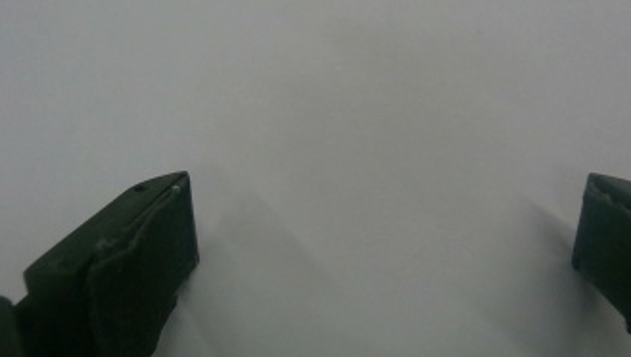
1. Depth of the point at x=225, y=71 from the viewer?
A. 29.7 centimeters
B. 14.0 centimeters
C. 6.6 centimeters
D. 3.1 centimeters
B
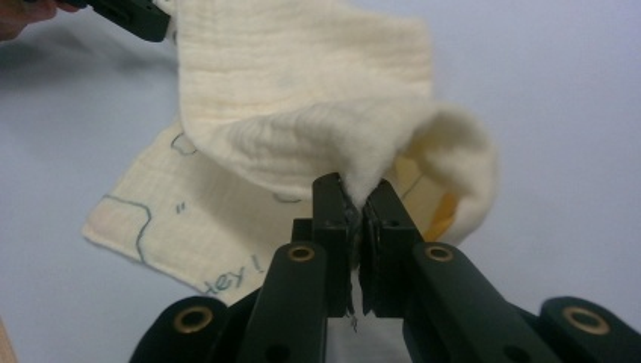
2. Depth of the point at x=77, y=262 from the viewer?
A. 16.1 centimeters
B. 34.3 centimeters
A
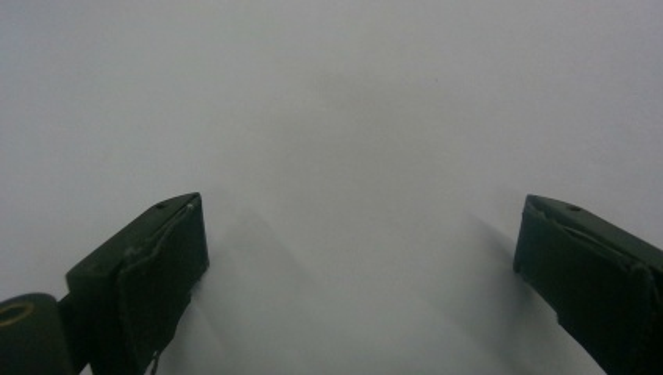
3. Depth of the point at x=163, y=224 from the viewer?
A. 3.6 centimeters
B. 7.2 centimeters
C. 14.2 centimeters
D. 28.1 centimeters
B
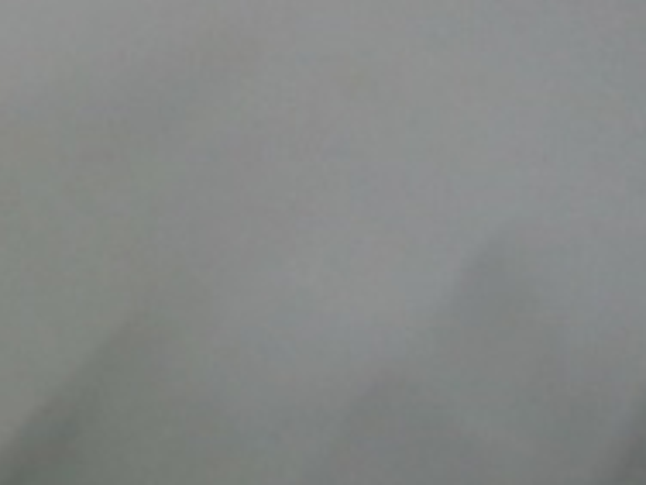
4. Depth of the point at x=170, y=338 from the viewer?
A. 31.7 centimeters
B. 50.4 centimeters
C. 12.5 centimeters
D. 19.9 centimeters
C
